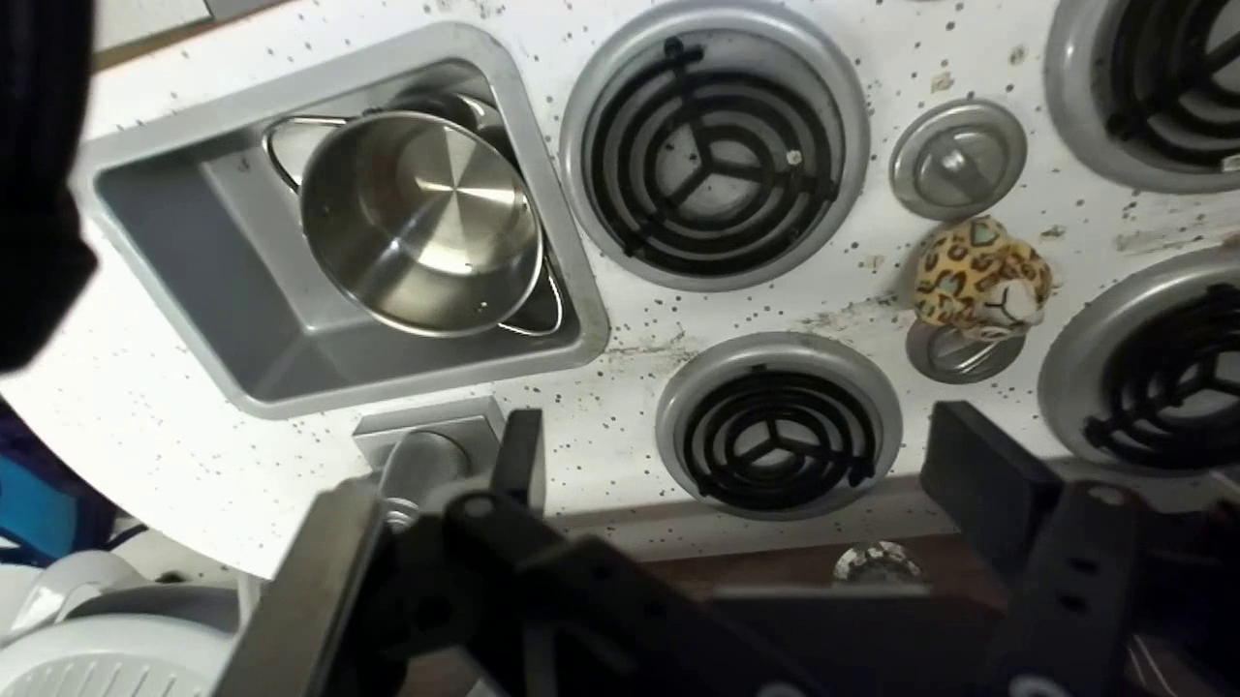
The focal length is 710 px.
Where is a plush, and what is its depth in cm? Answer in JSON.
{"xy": [977, 281], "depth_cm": 30.9}
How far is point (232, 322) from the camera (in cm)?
44.6
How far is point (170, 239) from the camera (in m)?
0.410
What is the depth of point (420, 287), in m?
0.407
